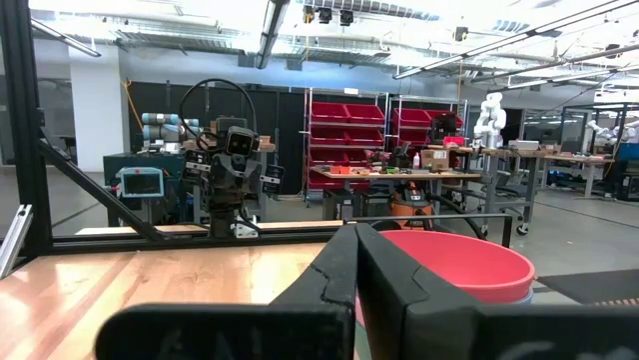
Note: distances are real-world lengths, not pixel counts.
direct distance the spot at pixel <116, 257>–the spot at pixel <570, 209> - 19.0 feet
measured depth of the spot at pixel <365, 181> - 10.6 feet
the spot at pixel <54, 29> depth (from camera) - 15.1 feet
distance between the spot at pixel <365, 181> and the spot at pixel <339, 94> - 6.0 feet
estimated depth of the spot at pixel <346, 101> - 15.3 feet
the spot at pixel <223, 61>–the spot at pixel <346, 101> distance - 7.4 feet
